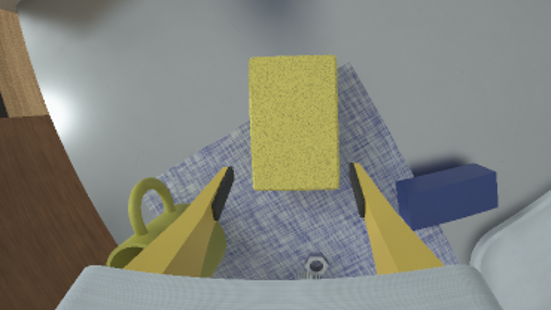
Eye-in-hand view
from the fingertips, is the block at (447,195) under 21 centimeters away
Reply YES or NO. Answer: YES.
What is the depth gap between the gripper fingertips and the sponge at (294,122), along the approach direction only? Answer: Approximately 9 centimeters.
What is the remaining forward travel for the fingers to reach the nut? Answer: Approximately 8 centimeters.
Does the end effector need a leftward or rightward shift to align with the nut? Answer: Right.
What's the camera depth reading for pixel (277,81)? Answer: Approximately 26 centimeters.
